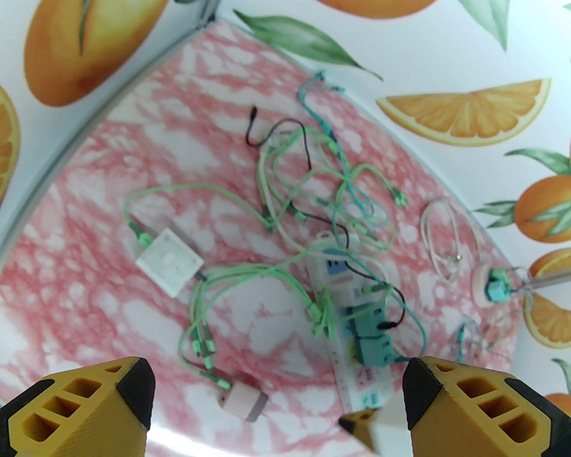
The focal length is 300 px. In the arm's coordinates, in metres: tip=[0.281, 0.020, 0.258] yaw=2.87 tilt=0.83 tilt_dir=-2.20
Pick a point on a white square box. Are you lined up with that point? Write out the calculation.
White square box: at (169, 261)
Going straight down, the gripper lands at: (179, 329)
Gap right in the picture ≈ -0.017 m
Gap up in the picture ≈ 0.072 m
Picture right, in the arm's axes = (cos(yaw), sin(yaw)) = (cos(2.87), sin(2.87)) = (-0.963, 0.268)
Picture up, in the arm's axes = (-sin(yaw), cos(yaw)) = (-0.268, -0.963)
Move = gap right · picture right + gap up · picture up = -0.017 · (-0.963, 0.268) + 0.072 · (-0.268, -0.963) = (-0.003, -0.074) m
New position = tip + move = (0.281, 0.020) + (-0.003, -0.074) = (0.278, -0.054) m
Length of the move = √((-0.003)² + (-0.074)²) = 0.074 m
Lined up (within 0.02 m)? 0.074 ≥ 0.02, so no
